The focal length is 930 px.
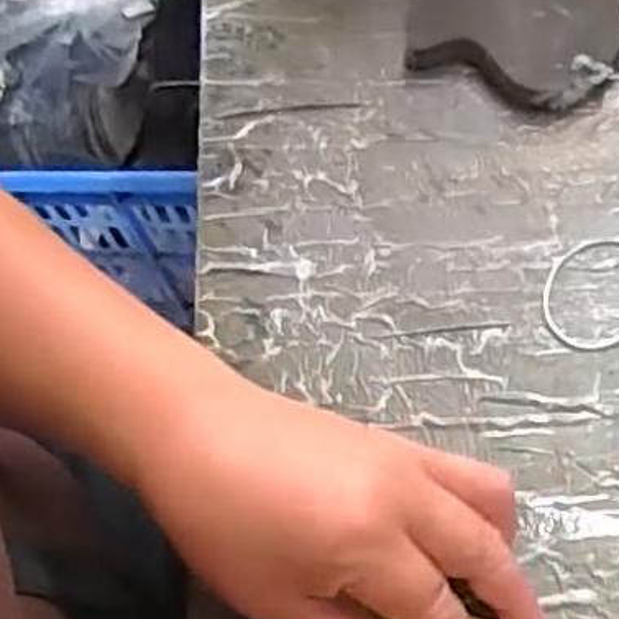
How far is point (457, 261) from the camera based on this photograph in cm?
42.4

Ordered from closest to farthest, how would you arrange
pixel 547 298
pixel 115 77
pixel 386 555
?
pixel 386 555, pixel 547 298, pixel 115 77

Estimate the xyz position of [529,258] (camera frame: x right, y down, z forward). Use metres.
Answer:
(0.101, -0.023, 0.419)

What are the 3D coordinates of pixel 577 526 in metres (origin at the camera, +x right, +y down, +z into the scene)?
(0.107, 0.086, 0.358)

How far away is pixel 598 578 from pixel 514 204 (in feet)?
0.582

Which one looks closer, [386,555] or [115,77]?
[386,555]

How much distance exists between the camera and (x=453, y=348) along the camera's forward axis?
402mm

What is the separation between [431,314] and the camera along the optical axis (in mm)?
412

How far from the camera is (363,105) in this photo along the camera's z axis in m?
0.472

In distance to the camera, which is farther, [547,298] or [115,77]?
[115,77]

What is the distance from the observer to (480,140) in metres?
0.454

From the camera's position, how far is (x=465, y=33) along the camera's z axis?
47.0 cm

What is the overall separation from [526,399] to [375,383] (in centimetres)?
6.5

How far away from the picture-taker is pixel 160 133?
879 mm

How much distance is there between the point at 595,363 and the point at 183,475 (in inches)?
7.24

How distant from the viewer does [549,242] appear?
0.424 m

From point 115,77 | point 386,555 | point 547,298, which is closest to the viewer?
point 386,555

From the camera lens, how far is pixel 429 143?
1.500ft

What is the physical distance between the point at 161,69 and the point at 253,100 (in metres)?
0.469

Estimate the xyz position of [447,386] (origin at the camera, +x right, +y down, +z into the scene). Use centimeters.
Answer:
(6.0, 3.3, 39.5)

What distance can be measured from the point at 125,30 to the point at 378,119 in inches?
18.80

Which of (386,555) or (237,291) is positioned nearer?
(386,555)

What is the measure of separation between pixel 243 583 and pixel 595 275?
0.210 metres
